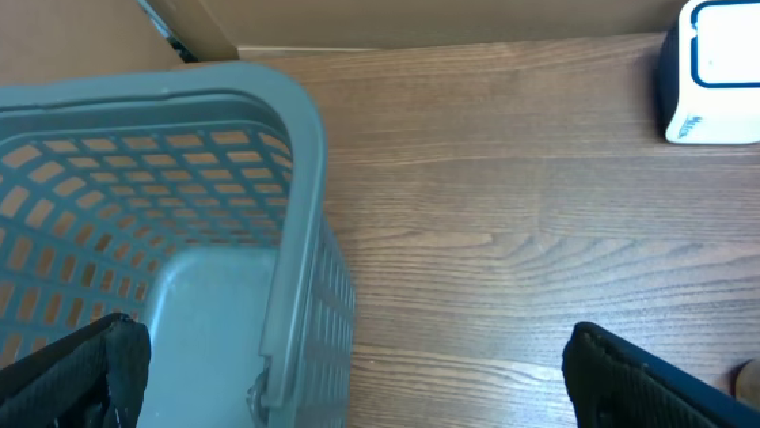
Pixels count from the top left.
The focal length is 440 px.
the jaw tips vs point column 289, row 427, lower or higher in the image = Higher.
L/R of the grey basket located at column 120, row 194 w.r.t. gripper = Left.
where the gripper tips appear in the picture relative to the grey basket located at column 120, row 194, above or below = Below.
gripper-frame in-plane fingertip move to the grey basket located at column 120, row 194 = Left by 202 mm, down by 105 mm.
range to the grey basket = 383 mm.
